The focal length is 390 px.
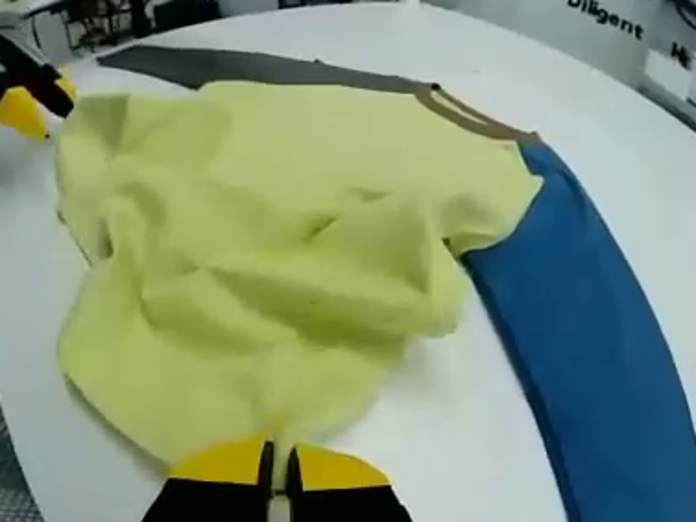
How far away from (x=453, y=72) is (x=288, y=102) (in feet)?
0.86

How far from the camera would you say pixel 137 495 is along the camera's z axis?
4.31 inches

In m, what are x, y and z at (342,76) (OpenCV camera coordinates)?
(0.001, -0.204, 0.401)

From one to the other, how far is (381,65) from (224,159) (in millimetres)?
294

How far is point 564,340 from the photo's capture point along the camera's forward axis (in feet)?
0.60

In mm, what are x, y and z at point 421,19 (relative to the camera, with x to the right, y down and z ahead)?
(194, -545, 764)

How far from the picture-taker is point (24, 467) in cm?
10.3

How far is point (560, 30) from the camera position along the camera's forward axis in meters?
1.96

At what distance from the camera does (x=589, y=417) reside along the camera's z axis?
0.15 m

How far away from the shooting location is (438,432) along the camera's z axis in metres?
0.14

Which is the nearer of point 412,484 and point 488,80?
point 412,484

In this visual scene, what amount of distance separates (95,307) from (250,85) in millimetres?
273

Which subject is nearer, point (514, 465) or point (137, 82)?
point (514, 465)

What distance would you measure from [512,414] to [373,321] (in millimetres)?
78

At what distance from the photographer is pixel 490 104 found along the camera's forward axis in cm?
40.1

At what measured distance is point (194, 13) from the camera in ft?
7.12

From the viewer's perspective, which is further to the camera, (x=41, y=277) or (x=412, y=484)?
(x=41, y=277)

